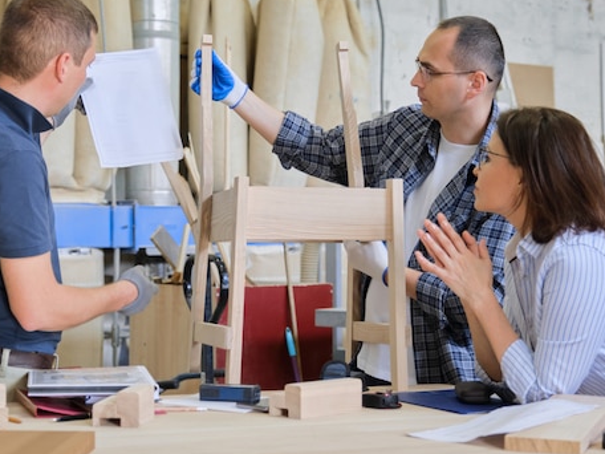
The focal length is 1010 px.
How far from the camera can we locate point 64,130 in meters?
4.84

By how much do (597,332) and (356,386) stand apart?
0.44 m

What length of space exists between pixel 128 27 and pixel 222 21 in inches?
22.5

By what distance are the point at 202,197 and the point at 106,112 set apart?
325 millimetres

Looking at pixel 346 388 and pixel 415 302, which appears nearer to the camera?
pixel 346 388

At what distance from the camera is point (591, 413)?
1.62 meters

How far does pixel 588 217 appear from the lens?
193 centimetres

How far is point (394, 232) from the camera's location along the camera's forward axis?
91.2 inches

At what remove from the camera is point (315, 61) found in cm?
564

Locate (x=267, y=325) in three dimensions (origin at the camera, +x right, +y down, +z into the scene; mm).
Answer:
(-169, 474, 4830)

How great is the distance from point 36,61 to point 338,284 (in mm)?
2831

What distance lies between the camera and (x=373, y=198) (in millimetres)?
2322

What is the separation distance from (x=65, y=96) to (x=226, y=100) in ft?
2.11

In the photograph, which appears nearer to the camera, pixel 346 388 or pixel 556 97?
pixel 346 388

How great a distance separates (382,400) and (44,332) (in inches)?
26.3

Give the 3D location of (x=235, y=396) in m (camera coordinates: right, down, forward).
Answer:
(-0.13, 0.32, 1.88)

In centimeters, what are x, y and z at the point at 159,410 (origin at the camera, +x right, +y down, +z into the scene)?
(-25, 33, 179)

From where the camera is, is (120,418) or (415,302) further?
(415,302)

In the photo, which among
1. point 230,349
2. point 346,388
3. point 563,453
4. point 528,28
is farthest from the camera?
point 528,28

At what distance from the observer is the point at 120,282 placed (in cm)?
203

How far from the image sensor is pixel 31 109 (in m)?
2.00

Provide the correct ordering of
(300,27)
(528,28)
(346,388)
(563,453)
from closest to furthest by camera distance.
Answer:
1. (563,453)
2. (346,388)
3. (300,27)
4. (528,28)

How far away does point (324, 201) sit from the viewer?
227 cm
